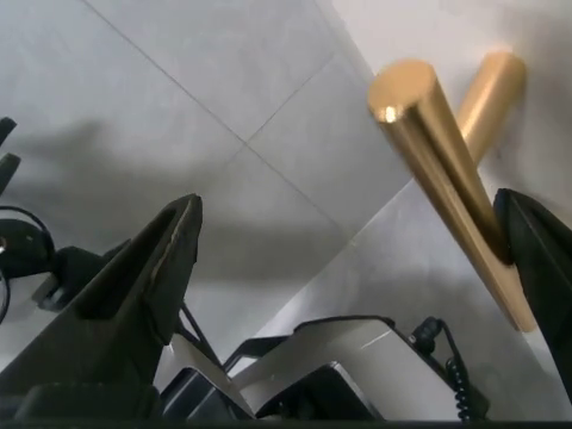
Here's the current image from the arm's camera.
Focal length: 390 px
**Can you see whether the point at (441, 305) or the point at (200, 74) is farther from the camera?**
point at (441, 305)

**Straight-line distance, the point at (423, 228) to the point at (81, 78) (mm)? Number only.**
680

**Can you tell how far the point at (322, 305) is from the camera (mm)? Number only.**
949

**depth from camera for the point at (81, 78)
In mm, please. Number only.**
509

**is the point at (238, 155) closer than 400 mm to the camera
True or false?**
false

**What's the length of the vector from the point at (441, 305) to the point at (555, 399) (mm)? Number only.**
237

**How far apart, point to point, are the point at (238, 155) and the point at (200, 74) (mm)? Number only.**
149

